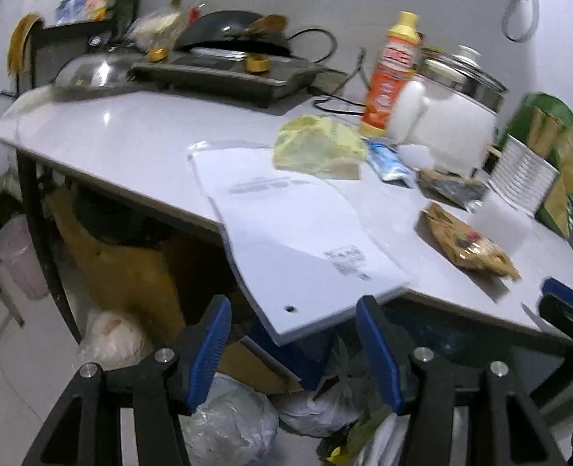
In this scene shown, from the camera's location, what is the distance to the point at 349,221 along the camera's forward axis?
22.6 cm

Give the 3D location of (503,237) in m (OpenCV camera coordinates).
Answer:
(0.227, 0.005, 0.220)

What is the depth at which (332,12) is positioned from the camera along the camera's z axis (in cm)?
58.6

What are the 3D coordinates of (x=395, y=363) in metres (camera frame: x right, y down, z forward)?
(0.033, 0.040, 0.072)

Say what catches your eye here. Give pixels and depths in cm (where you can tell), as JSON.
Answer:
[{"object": "wok", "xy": [219, 30], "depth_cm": 44.6}, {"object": "small blue packet", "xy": [389, 161], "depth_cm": 30.9}, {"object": "orange bottle", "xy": [391, 75], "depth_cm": 35.2}, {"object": "clear bag", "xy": [230, 429]}, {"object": "large white plastic sleeve", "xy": [296, 230], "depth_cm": 20.3}, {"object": "white table", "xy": [128, 137], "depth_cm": 27.8}]

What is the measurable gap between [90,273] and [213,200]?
0.675 meters

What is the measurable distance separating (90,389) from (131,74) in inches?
23.42

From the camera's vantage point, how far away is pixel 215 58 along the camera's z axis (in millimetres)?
406

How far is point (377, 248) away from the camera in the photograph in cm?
20.5

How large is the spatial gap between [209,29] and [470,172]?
588 millimetres

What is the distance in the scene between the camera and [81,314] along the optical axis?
76.1 cm

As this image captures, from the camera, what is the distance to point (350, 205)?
24.6cm

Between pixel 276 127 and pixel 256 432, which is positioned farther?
pixel 256 432

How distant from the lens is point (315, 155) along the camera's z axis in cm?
25.8

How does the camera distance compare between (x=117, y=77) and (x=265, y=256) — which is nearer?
(x=265, y=256)

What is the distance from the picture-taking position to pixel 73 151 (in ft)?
0.772

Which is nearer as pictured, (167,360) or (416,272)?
(167,360)

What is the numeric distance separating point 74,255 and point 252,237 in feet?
2.355
